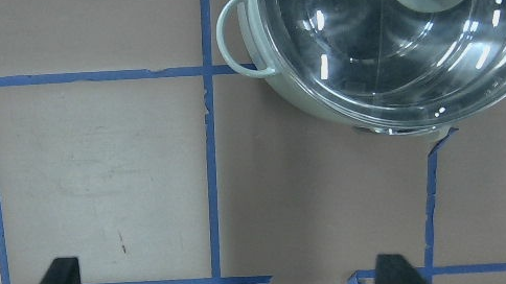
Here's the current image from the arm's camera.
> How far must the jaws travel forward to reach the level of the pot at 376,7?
33.4 cm in the pointing direction.
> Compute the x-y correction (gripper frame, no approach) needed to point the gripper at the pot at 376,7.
It's 15.6 cm right and 10.7 cm up in the gripper's frame.
